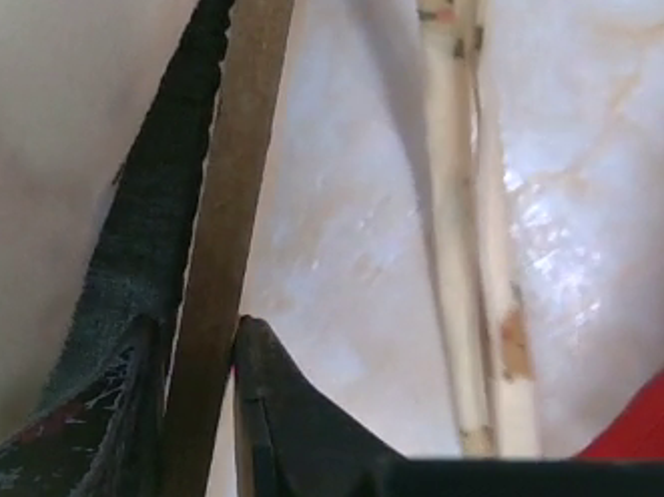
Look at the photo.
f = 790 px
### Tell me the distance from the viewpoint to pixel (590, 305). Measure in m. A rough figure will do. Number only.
0.24

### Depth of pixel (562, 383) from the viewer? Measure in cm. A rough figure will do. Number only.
25

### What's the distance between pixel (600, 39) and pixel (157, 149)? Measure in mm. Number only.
128

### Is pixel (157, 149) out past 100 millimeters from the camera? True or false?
true

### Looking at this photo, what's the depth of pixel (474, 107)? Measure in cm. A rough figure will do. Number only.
23

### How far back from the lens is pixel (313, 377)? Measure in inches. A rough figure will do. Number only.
10

